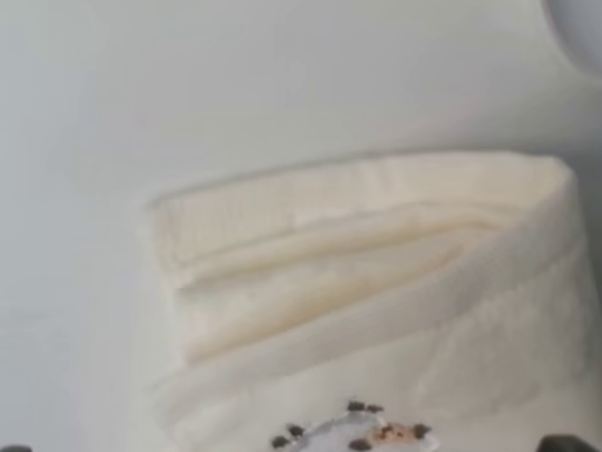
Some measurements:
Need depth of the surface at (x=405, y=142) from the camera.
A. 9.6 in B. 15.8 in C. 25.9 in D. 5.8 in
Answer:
A.
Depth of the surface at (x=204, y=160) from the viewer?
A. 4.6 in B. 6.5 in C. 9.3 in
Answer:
C.
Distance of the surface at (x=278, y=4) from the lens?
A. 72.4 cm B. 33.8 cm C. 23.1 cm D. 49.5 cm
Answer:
C.
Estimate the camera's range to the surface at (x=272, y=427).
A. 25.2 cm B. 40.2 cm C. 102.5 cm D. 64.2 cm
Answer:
A.
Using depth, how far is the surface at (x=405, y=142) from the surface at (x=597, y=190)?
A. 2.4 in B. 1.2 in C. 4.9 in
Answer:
A.
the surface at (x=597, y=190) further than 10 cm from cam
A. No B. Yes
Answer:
B.
